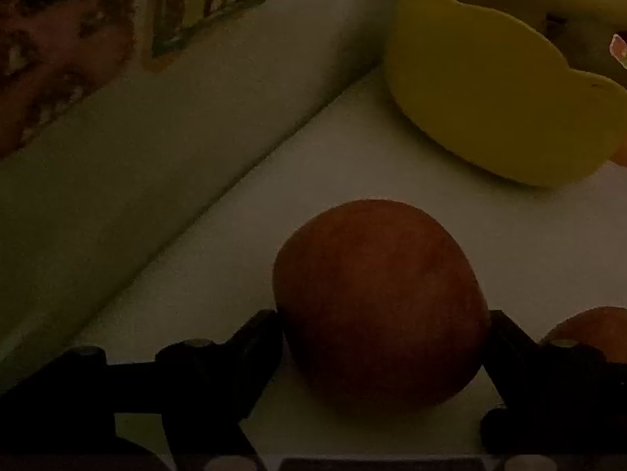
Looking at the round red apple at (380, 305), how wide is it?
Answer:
To grasp the round red apple at (380, 305), the gripper must open about 2.1 inches.
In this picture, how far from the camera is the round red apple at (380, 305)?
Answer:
The round red apple at (380, 305) lies at roughly 4.8 inches from the camera.
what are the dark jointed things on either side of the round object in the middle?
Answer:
they're the fingers of a black gripper.
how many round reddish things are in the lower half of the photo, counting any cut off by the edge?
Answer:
there are two of them.
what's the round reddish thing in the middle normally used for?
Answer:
eating, it looks like fruit
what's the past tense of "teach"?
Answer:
taught
